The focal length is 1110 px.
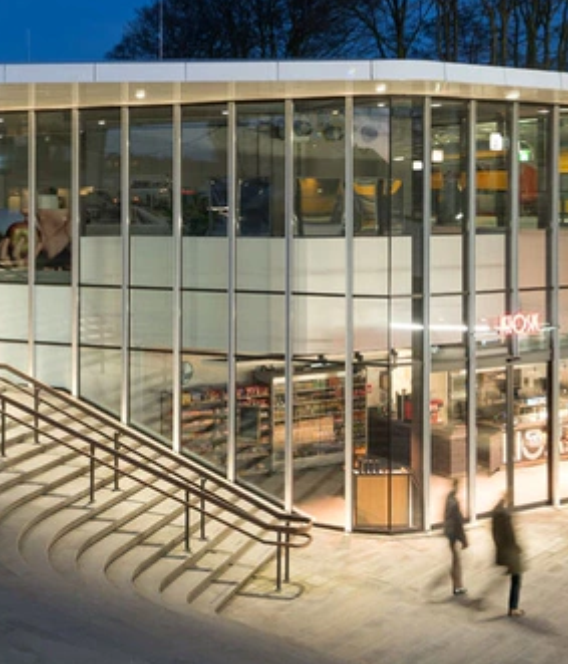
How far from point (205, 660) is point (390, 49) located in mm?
34730

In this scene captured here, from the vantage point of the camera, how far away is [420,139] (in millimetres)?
17152

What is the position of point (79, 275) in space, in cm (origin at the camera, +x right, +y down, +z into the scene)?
(-346, -95, 1847)

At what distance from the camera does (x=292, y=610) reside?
13.2 meters

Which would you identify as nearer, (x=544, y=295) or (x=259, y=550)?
(x=259, y=550)

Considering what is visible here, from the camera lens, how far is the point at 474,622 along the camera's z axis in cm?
1323

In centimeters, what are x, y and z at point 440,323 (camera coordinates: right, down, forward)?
(241, -13, 1758)

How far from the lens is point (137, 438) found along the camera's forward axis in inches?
665

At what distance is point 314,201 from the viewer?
1704cm

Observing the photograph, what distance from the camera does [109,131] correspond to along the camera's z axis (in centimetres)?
1810

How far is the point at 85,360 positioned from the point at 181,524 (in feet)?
15.2

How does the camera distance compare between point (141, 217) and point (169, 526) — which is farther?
point (141, 217)

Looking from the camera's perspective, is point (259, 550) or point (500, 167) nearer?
point (259, 550)

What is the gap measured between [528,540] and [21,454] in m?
7.72

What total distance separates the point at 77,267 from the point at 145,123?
8.84 ft

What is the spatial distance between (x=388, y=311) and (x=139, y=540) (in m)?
5.72

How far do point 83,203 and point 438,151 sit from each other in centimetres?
586

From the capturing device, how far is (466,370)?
18.0 m

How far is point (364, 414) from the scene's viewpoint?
17.3 metres

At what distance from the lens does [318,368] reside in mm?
17135

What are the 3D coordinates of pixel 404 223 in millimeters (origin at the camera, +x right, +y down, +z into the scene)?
(1820, -1659, 17210)
